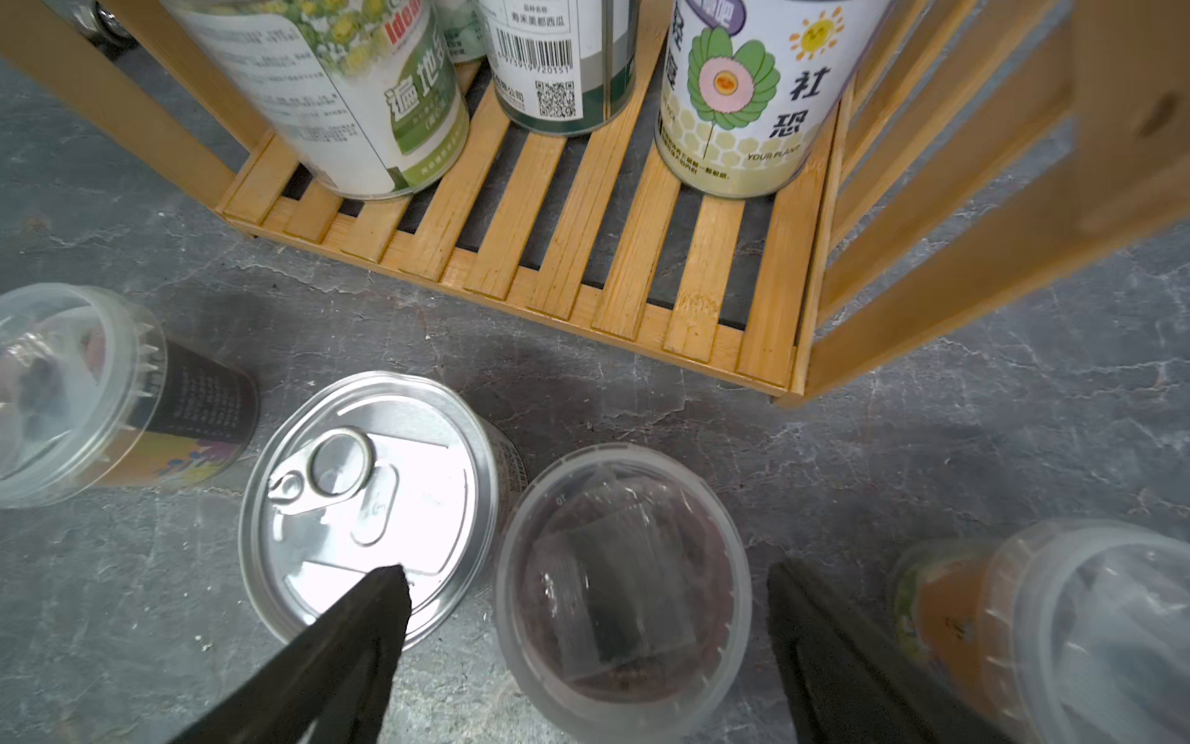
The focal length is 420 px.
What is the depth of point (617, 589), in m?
0.115
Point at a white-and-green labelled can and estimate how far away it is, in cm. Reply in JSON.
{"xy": [559, 44], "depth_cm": 16.9}
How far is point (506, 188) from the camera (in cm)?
21.8
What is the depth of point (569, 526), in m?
0.118
